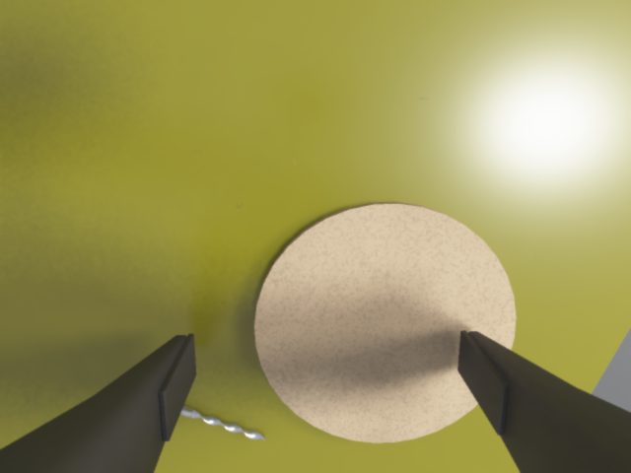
- depth of pixel (x=523, y=238)
Give it in cm. No need to be exact.
- 18 centimetres
- Compared with the coaster at (x=380, y=320), is pixel (x=394, y=23) closer to the camera?
- yes
- Compute the depth of pixel (x=529, y=244) in camera coordinates. Give it in cm. No need to be exact.
- 18 centimetres
